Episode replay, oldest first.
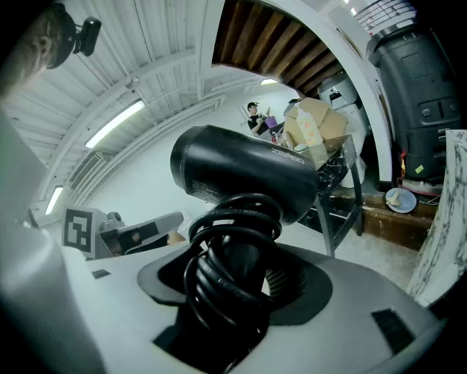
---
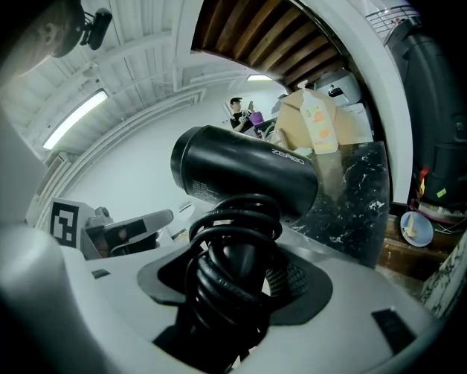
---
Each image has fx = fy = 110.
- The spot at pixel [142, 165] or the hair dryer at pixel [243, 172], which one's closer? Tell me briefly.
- The hair dryer at pixel [243, 172] sits closer.
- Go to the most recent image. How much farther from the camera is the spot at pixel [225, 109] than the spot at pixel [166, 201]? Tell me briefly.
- Depth difference is 0.42 m.
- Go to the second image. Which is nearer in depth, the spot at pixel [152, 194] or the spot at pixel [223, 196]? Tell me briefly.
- Should be the spot at pixel [223, 196].
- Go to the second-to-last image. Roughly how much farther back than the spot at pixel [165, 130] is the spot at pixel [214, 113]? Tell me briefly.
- About 0.44 m.
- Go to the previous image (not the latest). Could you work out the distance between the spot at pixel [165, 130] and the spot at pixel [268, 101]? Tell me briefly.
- 3.26 m or so.
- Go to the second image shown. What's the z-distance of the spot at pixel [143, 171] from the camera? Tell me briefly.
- 2.02 m, roughly.
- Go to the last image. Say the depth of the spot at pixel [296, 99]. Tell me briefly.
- 0.44 m, roughly.
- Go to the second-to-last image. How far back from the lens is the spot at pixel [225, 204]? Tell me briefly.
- I'd estimate 0.09 m.
